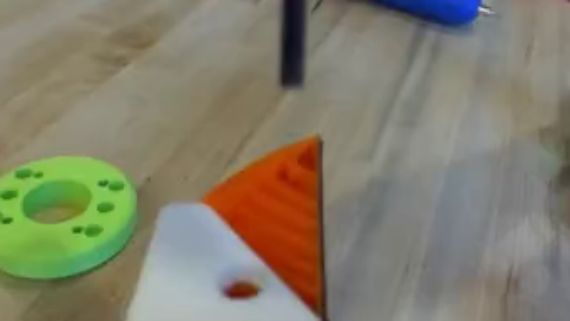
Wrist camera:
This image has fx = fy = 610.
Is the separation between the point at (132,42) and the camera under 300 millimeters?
nope

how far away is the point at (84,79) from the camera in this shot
506 millimeters

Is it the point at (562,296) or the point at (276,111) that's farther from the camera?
the point at (276,111)

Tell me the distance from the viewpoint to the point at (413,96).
530 millimeters

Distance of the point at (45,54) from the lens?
531 millimeters

